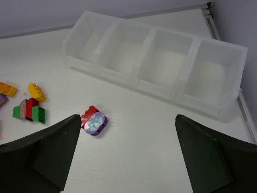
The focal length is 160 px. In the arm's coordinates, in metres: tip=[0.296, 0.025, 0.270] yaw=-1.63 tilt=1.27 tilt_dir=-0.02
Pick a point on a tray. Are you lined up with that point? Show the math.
Tray: at (158, 88)
Where the gripper would land, going straight down: (141, 147)
Offset right in the picture ≈ 0.052 m
Offset up in the picture ≈ 0.140 m
Picture right, in the arm's axes = (cos(yaw), sin(yaw)) = (cos(-1.63), sin(-1.63)) = (-0.059, -0.998)
Picture up, in the arm's axes = (-sin(yaw), cos(yaw)) = (0.998, -0.059)
Move = offset right × picture right + offset up × picture up = 0.052 × (-0.059, -0.998) + 0.140 × (0.998, -0.059) = (0.137, -0.060) m
Target = tip + move = (0.296, 0.025) + (0.137, -0.060) = (0.433, -0.035) m
Distance to move = √(0.137² + (-0.060)²) = 0.150 m
Lined up (within 0.02 m)? 0.150 ≥ 0.02, so no
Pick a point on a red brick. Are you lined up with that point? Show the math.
Red brick: at (89, 113)
Where the gripper would land, going straight down: (141, 147)
Offset right in the picture ≈ -0.132 m
Offset up in the picture ≈ 0.084 m
Picture right, in the arm's axes = (cos(yaw), sin(yaw)) = (cos(-1.63), sin(-1.63)) = (-0.059, -0.998)
Picture up, in the arm's axes = (-sin(yaw), cos(yaw)) = (0.998, -0.059)
Move = offset right × picture right + offset up × picture up = -0.132 × (-0.059, -0.998) + 0.084 × (0.998, -0.059) = (0.092, 0.127) m
Target = tip + move = (0.296, 0.025) + (0.092, 0.127) = (0.388, 0.152) m
Distance to move = √(0.092² + 0.127²) = 0.157 m
Lined up (within 0.02 m)? 0.157 ≥ 0.02, so no
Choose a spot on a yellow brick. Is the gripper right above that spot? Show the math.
Yellow brick: at (36, 91)
Where the gripper would land, going straight down: (141, 147)
Offset right in the picture ≈ -0.301 m
Offset up in the picture ≈ 0.154 m
Picture right, in the arm's axes = (cos(yaw), sin(yaw)) = (cos(-1.63), sin(-1.63)) = (-0.059, -0.998)
Picture up, in the arm's axes = (-sin(yaw), cos(yaw)) = (0.998, -0.059)
Move = offset right × picture right + offset up × picture up = -0.301 × (-0.059, -0.998) + 0.154 × (0.998, -0.059) = (0.171, 0.291) m
Target = tip + move = (0.296, 0.025) + (0.171, 0.291) = (0.467, 0.316) m
Distance to move = √(0.171² + 0.291²) = 0.338 m
Lined up (within 0.02 m)? 0.338 ≥ 0.02, so no
